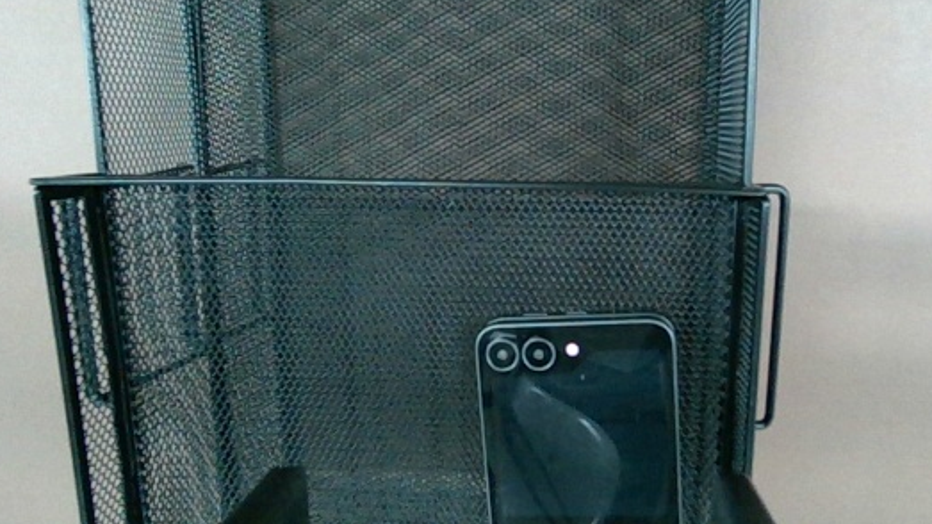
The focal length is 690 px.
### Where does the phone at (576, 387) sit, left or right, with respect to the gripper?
right

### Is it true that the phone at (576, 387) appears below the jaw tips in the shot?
no

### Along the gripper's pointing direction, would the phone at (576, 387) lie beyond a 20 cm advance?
no

